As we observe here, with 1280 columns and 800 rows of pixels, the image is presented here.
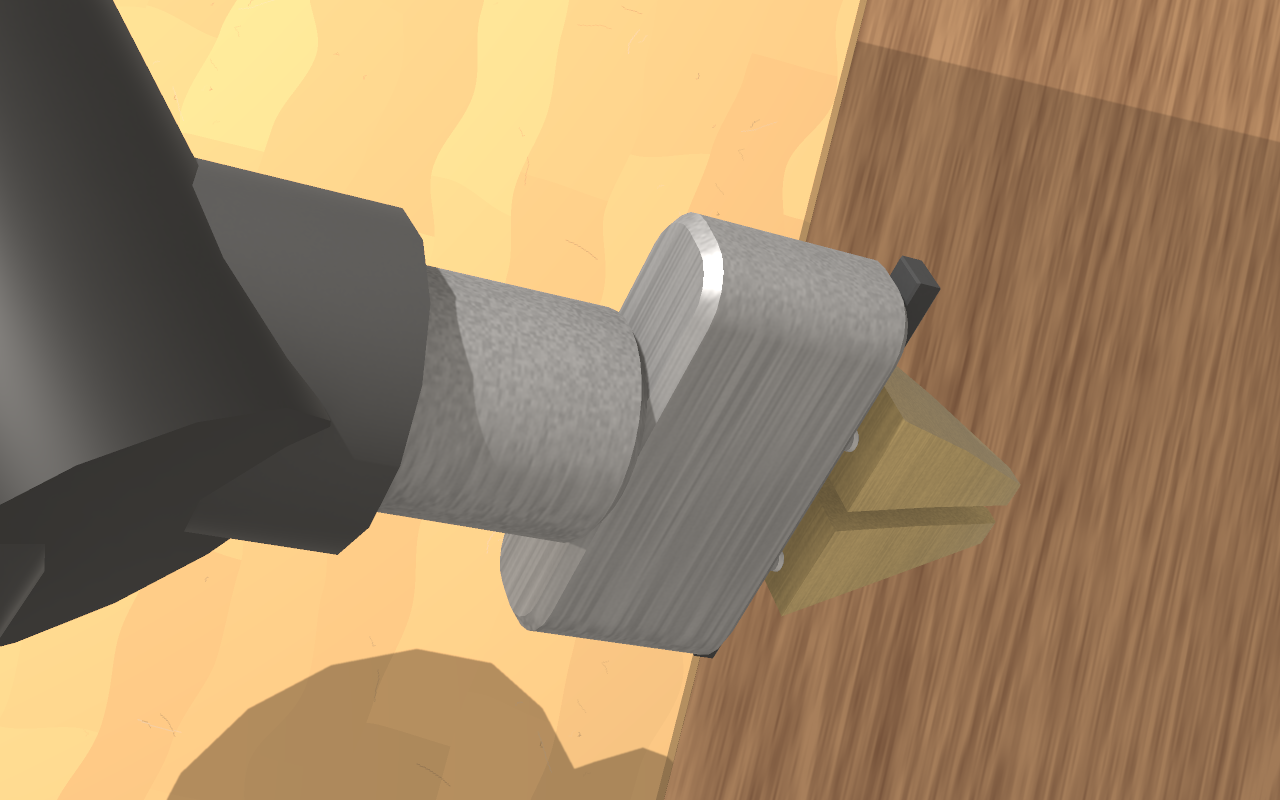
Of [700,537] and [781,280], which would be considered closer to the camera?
[781,280]

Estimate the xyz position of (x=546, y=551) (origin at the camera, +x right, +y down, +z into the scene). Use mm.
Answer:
(-20, 32, 412)

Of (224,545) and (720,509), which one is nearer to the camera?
(720,509)

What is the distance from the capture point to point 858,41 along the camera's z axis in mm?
1518

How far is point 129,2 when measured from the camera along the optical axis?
576 mm

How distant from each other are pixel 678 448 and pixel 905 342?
0.166 ft

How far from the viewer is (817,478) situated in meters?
0.408

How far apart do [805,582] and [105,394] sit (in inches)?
6.87

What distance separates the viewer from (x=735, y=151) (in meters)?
0.564

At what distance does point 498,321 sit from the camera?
1.219ft

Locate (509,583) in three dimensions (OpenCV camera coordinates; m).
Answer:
(-0.028, 0.039, 0.425)

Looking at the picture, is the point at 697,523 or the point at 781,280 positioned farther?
the point at 697,523

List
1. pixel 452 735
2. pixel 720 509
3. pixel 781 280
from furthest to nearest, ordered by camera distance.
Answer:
pixel 452 735 → pixel 720 509 → pixel 781 280

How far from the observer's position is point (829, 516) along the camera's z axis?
1.381 feet

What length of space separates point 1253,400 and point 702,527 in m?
1.131

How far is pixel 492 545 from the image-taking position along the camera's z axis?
0.538 meters

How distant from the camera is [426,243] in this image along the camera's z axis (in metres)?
0.558

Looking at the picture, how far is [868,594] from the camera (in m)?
1.418

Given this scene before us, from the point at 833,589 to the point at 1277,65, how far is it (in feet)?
3.951

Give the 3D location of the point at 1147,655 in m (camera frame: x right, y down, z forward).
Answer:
(0.361, 0.182, 1.407)

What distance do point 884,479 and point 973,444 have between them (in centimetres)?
3.2

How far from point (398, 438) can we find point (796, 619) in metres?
1.087

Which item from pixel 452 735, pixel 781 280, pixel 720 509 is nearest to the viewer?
pixel 781 280
